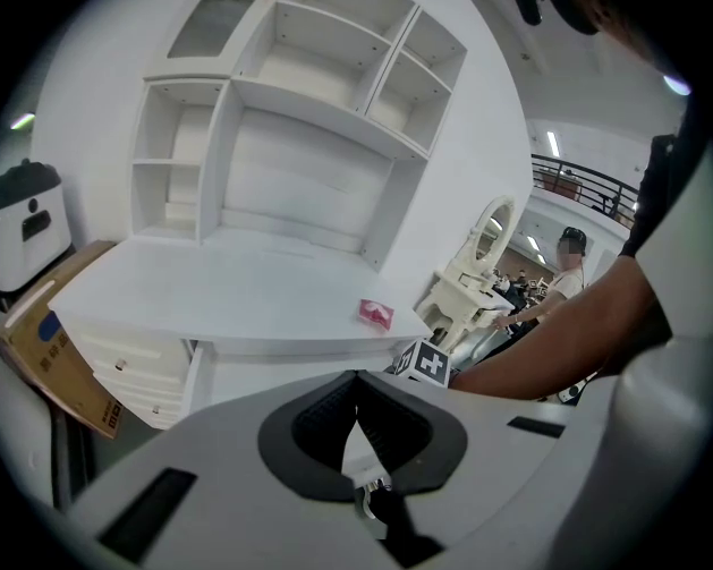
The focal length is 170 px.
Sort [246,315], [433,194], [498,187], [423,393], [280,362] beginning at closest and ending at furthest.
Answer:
1. [423,393]
2. [246,315]
3. [280,362]
4. [433,194]
5. [498,187]

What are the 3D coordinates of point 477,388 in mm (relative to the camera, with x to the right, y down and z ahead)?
(180, 152, 199)

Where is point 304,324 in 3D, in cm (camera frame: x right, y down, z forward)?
(-10.7, 8.2, 33.9)

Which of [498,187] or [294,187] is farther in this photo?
[498,187]

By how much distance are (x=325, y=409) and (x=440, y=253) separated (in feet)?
4.375

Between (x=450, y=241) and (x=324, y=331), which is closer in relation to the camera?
(x=324, y=331)

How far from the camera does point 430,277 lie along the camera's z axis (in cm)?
129.9

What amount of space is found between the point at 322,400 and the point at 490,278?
6.557ft

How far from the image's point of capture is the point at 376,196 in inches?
31.57

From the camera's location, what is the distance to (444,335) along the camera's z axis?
4.754ft

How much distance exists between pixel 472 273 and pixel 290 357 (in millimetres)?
1511

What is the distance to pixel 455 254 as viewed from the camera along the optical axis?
127.4cm

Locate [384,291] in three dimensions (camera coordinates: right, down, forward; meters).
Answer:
(0.104, 0.025, 0.624)

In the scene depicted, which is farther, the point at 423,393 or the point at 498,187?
the point at 498,187

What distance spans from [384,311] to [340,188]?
60.2cm

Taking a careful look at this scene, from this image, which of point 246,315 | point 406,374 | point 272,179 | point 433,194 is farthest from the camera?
point 433,194

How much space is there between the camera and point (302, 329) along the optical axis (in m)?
0.325

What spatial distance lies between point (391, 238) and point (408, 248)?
15.18 inches

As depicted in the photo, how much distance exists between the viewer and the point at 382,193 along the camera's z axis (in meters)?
0.795

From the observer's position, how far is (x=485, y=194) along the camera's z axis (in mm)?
1049

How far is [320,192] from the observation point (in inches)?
27.68

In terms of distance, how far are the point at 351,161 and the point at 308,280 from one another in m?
0.583

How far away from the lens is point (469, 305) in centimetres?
102.8
